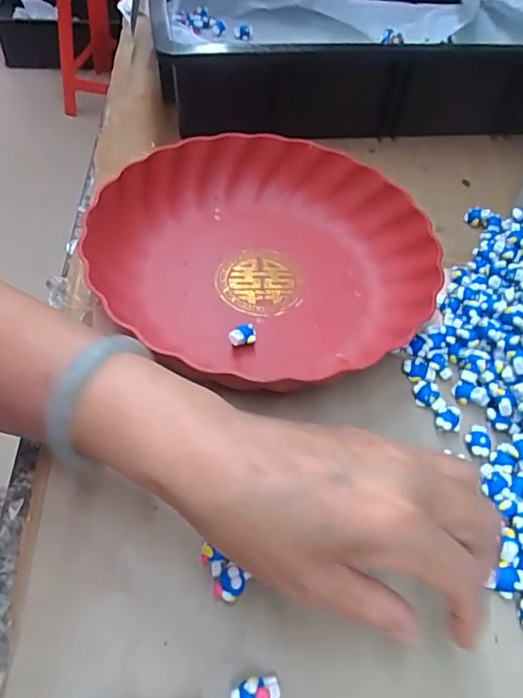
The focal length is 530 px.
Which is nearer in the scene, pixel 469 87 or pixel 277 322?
pixel 277 322

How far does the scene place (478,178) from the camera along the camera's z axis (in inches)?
21.06

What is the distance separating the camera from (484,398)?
352 millimetres

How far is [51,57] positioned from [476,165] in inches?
85.41

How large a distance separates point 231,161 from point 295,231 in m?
0.080

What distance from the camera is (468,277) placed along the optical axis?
42.5cm

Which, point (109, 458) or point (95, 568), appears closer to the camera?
point (109, 458)

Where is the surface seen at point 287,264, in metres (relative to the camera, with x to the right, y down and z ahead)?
(0.020, -0.067, 0.420)

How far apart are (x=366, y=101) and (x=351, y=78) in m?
0.039

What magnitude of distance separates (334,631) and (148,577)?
0.095 m

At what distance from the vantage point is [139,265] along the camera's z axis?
15.96 inches

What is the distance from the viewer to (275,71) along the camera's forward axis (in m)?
0.493

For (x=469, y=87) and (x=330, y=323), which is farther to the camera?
(x=469, y=87)

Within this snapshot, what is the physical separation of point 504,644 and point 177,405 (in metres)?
0.208

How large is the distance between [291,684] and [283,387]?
0.477 feet

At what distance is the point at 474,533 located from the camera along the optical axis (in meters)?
0.216

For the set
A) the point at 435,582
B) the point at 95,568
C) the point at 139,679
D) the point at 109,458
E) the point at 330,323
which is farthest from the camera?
the point at 330,323

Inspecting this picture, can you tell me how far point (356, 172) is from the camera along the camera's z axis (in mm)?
445

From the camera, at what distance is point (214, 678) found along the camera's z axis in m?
0.250

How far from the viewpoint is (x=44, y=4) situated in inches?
85.70

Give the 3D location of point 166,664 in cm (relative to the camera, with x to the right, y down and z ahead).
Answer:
(-4.5, 14.9, 25.2)

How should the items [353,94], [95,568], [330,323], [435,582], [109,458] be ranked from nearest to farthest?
[435,582] → [109,458] → [95,568] → [330,323] → [353,94]

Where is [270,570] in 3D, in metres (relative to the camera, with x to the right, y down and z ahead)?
(0.003, 0.084, 0.203)
